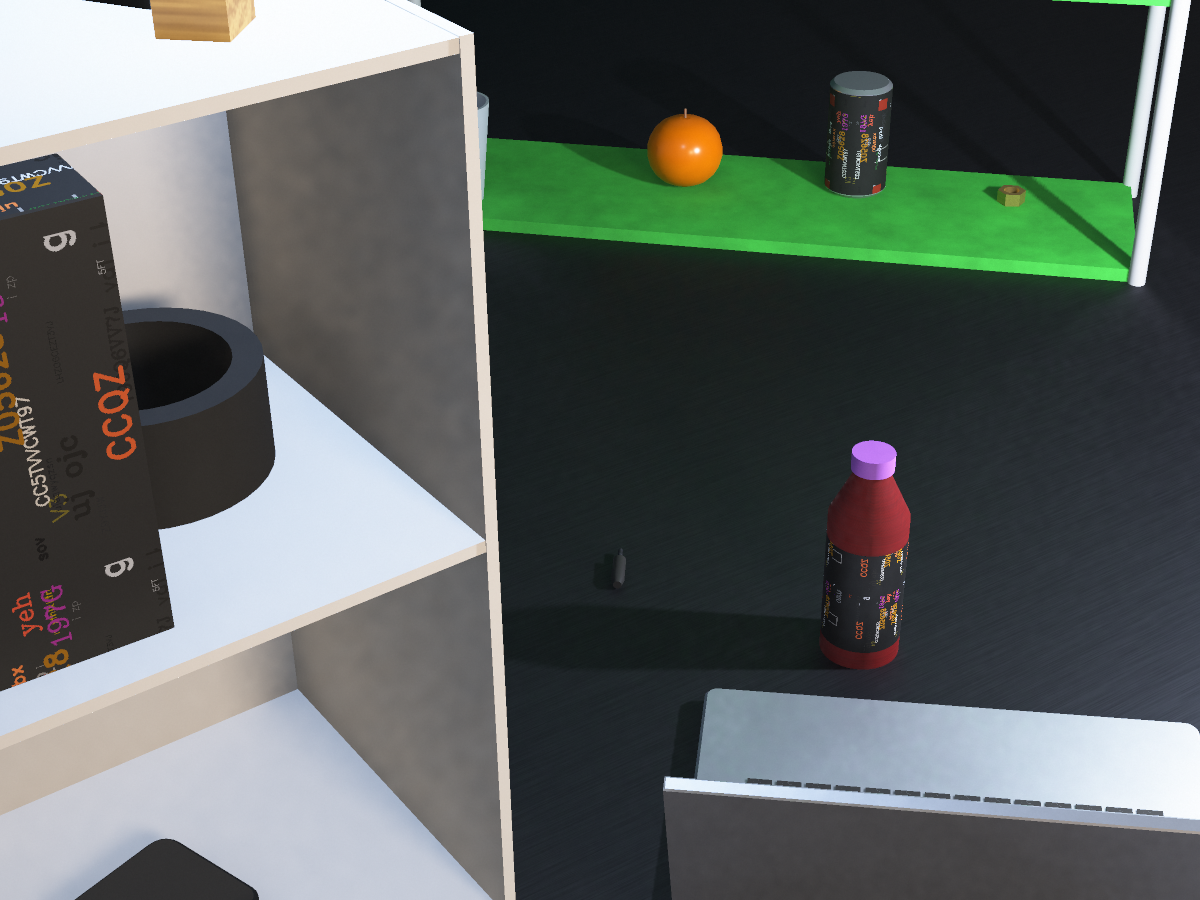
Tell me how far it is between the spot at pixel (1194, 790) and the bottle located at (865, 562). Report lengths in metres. In the real scene, the spot at pixel (1194, 790) and the bottle located at (865, 562) are separated by 0.26 meters, point to point.
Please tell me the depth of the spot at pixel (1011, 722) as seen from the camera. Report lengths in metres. In this image, the depth of the spot at pixel (1011, 722) is roughly 1.24 meters.
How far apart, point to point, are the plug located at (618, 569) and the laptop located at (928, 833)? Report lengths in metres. As the crow flies, the plug located at (618, 569) to the laptop located at (928, 833) is 0.51 meters.
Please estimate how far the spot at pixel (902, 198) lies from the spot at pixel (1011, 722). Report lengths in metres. A straight line from the spot at pixel (902, 198) to the spot at pixel (1011, 722) would be 0.86 meters long.
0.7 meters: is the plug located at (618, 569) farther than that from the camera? Yes.
